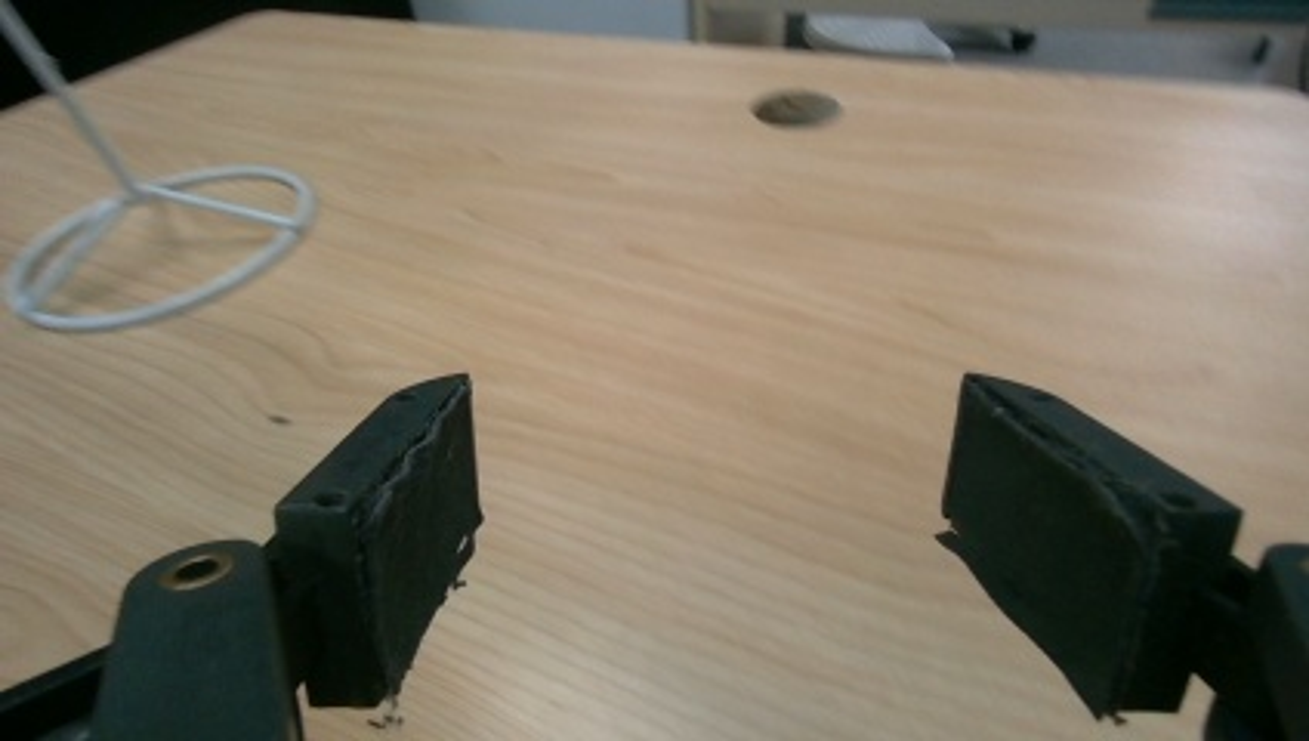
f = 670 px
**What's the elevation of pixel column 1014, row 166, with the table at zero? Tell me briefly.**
It's 0 mm up.

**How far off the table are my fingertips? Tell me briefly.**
I'd estimate 78 mm.

